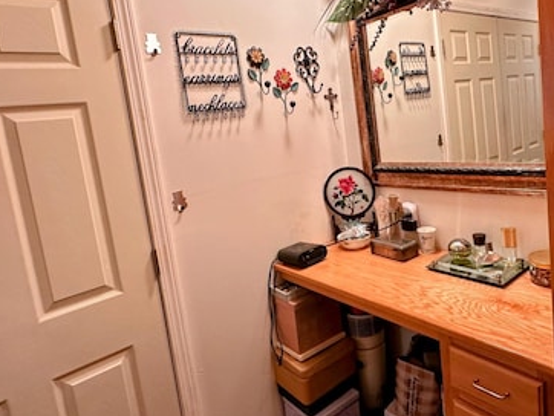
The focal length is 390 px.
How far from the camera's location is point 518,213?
1.31 meters

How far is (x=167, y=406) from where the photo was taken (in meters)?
1.53

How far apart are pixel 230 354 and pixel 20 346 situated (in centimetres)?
69

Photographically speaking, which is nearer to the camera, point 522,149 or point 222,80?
point 522,149

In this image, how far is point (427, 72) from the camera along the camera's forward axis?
4.84 feet

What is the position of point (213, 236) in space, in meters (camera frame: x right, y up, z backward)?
(-0.23, -0.10, -1.55)

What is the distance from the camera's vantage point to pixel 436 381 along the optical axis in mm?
1494

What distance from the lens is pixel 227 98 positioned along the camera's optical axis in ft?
4.93

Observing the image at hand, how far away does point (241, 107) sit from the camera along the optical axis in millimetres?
1544

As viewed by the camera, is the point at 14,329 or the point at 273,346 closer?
the point at 14,329

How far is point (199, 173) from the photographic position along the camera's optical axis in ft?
4.89

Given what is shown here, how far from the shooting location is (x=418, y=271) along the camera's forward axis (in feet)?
4.77

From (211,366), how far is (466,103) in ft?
4.56

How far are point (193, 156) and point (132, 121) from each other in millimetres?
236

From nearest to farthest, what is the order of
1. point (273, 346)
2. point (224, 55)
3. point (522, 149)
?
point (522, 149) → point (224, 55) → point (273, 346)

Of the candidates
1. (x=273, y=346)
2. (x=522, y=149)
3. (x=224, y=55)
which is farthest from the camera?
(x=273, y=346)

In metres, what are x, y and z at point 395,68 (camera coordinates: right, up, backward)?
(0.51, 0.60, -1.58)

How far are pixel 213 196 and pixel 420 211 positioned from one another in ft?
2.84

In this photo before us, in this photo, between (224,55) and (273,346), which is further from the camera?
(273,346)

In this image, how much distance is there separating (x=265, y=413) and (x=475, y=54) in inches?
66.0

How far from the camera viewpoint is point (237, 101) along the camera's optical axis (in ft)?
5.02

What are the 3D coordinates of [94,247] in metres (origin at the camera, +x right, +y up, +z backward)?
(-0.55, -0.11, -1.33)

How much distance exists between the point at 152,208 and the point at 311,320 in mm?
776
